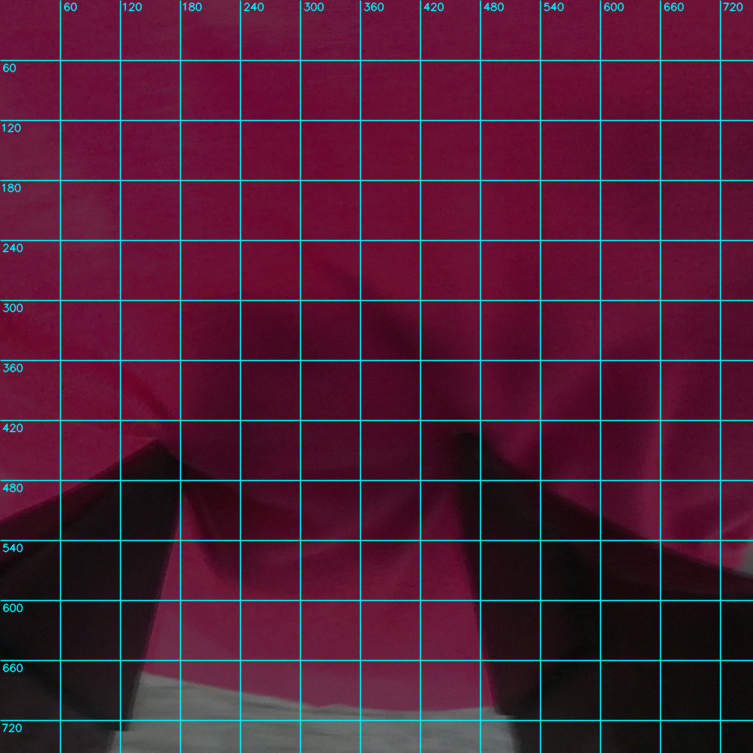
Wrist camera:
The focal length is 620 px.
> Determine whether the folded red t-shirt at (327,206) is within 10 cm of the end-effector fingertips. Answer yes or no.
yes
